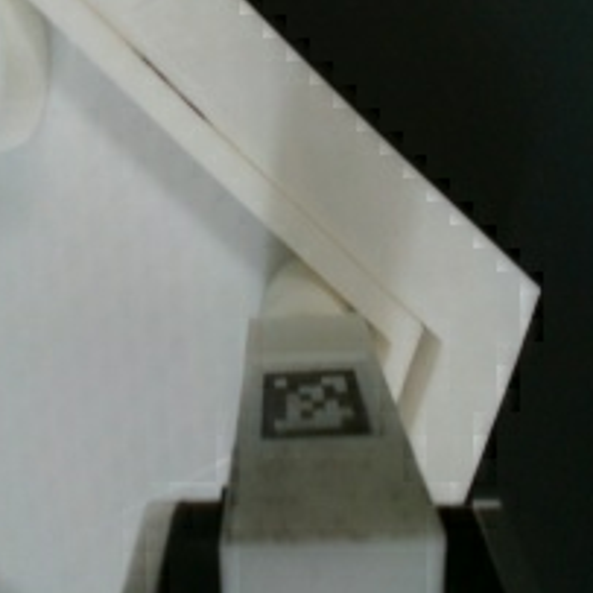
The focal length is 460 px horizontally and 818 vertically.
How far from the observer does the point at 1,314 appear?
162mm

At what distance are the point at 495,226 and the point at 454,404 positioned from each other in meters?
0.041

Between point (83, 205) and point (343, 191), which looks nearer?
point (343, 191)

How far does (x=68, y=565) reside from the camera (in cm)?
17.6

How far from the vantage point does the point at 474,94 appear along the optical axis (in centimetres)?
15.0

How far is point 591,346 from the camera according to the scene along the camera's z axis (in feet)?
0.525

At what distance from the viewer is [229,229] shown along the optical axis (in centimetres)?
15.6

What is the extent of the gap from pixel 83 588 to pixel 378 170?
0.142 meters

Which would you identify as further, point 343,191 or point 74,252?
point 74,252

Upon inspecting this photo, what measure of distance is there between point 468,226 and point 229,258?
0.076 meters

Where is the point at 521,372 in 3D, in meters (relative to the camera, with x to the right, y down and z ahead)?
(0.078, 0.015, 0.162)

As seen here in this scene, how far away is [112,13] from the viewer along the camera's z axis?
0.407ft

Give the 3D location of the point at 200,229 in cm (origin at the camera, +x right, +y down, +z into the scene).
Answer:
(-3.3, -1.3, 15.6)

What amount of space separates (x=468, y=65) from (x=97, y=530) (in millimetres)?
160

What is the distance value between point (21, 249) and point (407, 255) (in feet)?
0.424

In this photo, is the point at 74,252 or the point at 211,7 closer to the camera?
the point at 211,7

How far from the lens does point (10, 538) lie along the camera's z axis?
0.572 feet

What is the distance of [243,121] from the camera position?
0.127 metres

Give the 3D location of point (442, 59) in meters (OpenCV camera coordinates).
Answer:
(0.047, -0.043, 0.148)

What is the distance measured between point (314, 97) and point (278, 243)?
3.8 cm

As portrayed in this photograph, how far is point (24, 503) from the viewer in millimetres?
172
